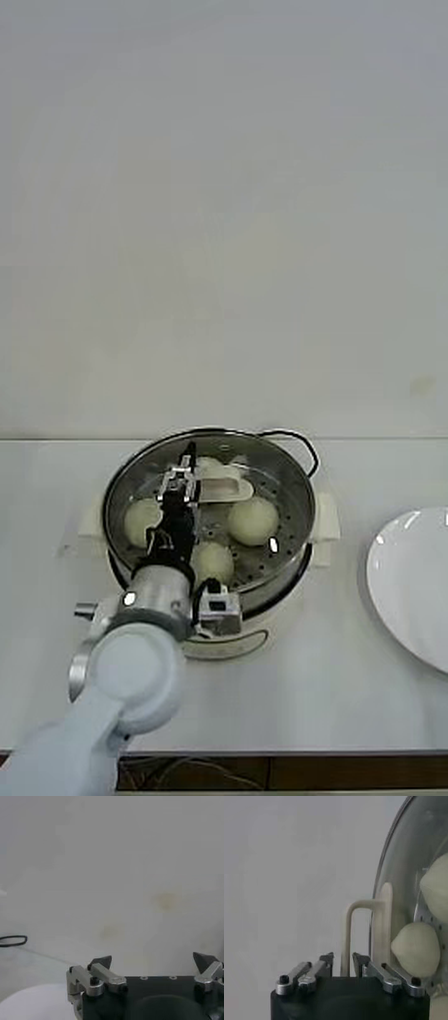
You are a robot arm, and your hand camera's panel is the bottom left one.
Looking through the camera, the spot at pixel (76, 964) is about 28 inches away.
The spot at pixel (182, 910) has a depth from the camera of 29 inches.
The distance of the spot at pixel (160, 964) from the spot at pixel (76, 964) is about 12 inches.
The camera is separated from the spot at pixel (34, 901) by 28 inches.
From the lens, the spot at pixel (66, 962) is about 28 inches away.
